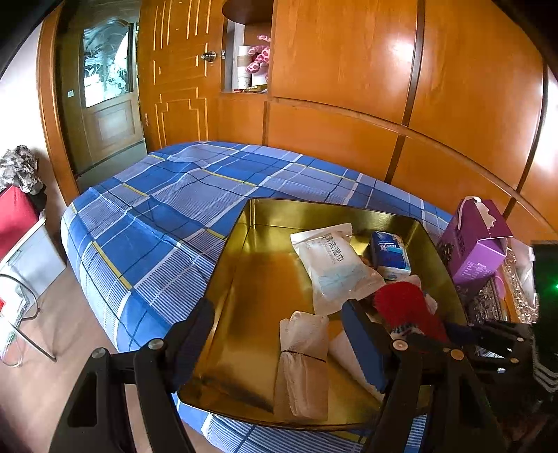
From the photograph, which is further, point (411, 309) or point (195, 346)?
point (411, 309)

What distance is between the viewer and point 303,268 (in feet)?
0.91

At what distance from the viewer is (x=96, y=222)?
0.32 meters

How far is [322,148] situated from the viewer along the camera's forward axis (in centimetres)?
54.6

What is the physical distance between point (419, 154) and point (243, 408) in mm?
592

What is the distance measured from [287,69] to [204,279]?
55.9cm

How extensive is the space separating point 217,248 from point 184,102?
1.30 metres

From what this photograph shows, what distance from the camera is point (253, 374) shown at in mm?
175

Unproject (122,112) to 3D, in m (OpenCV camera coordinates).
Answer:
(-2.292, -1.937, 2.103)

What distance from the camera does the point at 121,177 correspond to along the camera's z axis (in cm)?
46.6

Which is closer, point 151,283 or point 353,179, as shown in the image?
point 151,283

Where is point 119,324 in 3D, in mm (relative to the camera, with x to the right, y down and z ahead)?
(-203, 106, 206)

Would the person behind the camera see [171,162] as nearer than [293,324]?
No

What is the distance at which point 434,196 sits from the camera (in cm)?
44.7

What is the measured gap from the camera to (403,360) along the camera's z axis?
61 mm

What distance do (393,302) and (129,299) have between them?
0.987 feet

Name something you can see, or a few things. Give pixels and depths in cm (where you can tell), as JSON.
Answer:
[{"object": "floor", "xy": [62, 330]}, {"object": "red bag", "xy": [15, 216]}, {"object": "bed", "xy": [181, 208], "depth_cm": 35.5}, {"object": "small open shelf niche", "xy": [249, 62]}, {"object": "round knob", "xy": [209, 56]}]

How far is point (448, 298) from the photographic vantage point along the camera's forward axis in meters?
0.20
